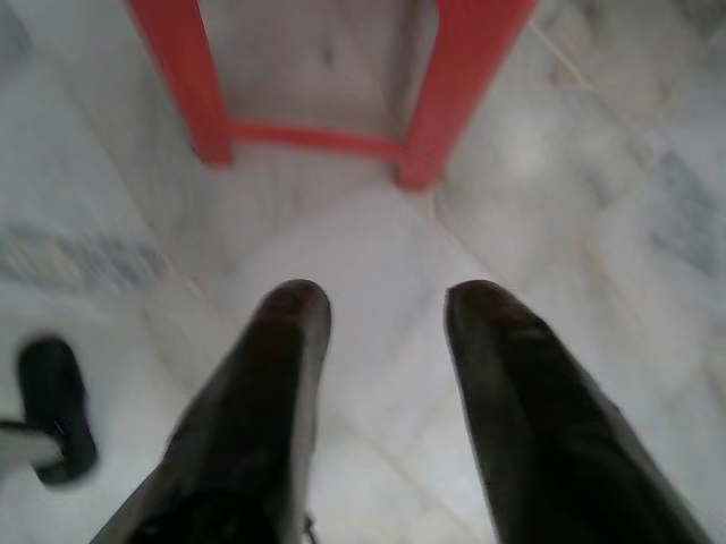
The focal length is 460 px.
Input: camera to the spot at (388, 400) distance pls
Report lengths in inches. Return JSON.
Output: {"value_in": 25.0}
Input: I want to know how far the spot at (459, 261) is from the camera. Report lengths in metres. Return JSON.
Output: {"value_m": 0.653}
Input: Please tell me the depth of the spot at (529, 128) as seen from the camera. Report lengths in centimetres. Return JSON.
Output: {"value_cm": 67.1}
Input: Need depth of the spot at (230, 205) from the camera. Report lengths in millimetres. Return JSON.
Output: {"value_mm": 623}
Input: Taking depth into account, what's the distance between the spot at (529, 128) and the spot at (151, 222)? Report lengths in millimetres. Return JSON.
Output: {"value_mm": 552}
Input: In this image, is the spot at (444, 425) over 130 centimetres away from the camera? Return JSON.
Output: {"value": false}
